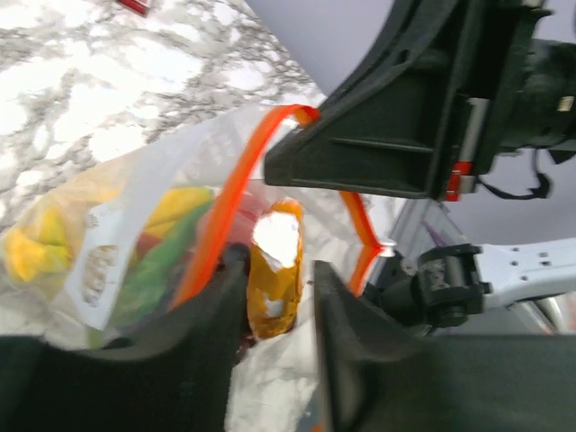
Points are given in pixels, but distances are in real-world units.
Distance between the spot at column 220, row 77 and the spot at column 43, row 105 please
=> roughly 23.4 cm
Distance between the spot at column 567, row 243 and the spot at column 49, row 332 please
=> roughly 50.5 cm
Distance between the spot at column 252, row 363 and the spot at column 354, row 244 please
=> roughly 24.0 cm
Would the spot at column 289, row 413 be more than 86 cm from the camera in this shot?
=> No.
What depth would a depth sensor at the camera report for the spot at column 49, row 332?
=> Estimated at 30.4 cm.
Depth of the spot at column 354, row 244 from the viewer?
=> I'd estimate 56.1 cm.
